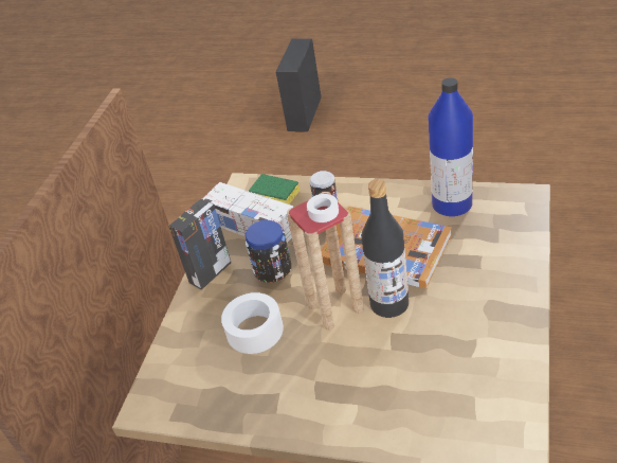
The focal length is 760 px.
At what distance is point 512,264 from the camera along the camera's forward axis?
151.7 cm

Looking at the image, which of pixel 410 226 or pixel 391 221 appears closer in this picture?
pixel 391 221

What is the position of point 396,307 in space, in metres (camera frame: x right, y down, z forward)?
(0.167, 0.145, 1.445)

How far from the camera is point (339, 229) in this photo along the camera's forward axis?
5.357 feet

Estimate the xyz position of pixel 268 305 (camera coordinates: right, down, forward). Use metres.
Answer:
(-0.077, 0.143, 1.464)

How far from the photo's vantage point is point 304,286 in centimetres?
146.4

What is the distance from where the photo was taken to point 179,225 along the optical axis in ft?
4.889

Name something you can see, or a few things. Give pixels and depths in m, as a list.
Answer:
- box [246, 209]: 1.648 m
- bottle [451, 152]: 1.526 m
- sponge [275, 188]: 1.757 m

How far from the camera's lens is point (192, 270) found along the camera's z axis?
1557 millimetres

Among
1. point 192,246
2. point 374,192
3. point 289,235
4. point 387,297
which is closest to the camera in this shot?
point 374,192

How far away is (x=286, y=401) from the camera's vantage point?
1.356 m

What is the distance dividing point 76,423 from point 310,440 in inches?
25.64

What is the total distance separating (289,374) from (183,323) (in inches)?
10.37

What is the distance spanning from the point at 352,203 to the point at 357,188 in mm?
56

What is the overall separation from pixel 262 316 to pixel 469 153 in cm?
53.2

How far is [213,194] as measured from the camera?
1.703 metres

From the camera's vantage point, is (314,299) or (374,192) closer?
(374,192)

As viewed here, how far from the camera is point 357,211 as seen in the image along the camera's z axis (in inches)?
65.63
